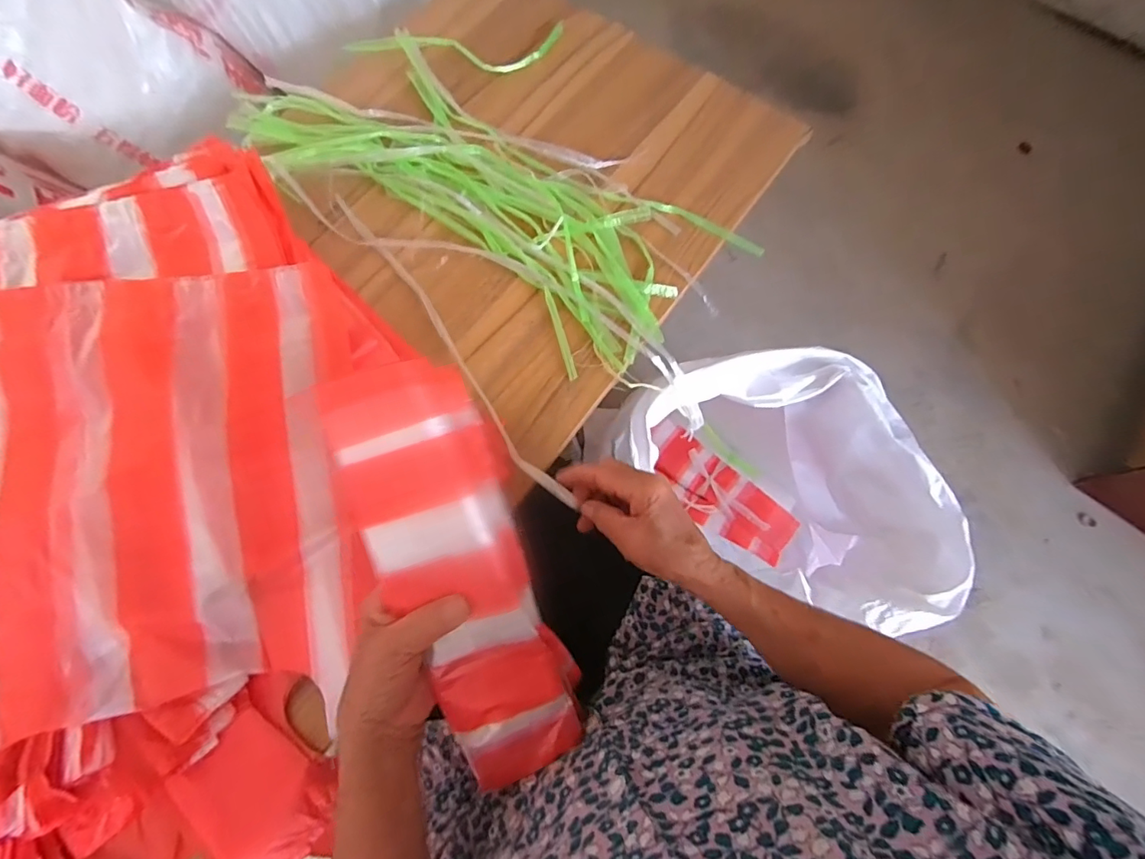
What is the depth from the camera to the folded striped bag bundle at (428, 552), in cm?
34.2
